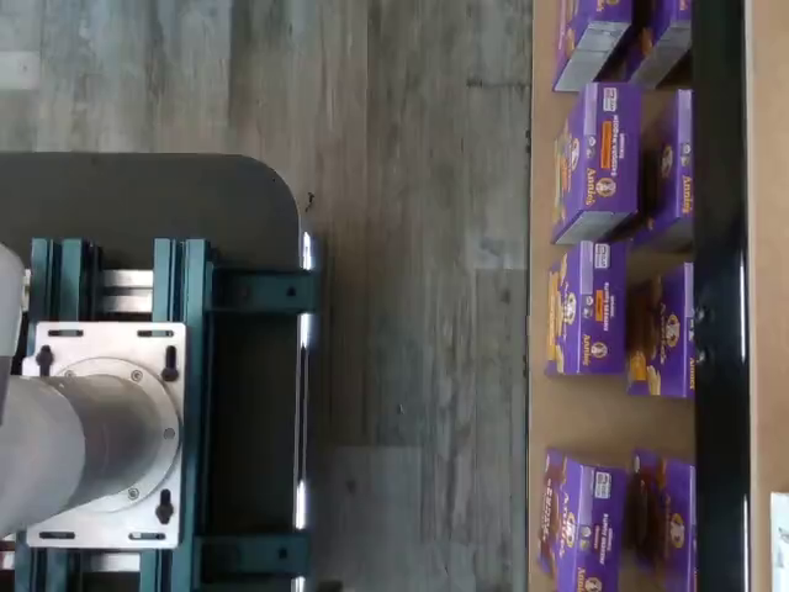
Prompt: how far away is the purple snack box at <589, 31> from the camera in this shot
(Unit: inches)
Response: 32.0

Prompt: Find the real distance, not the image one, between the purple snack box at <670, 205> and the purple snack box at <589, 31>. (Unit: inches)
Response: 8.2

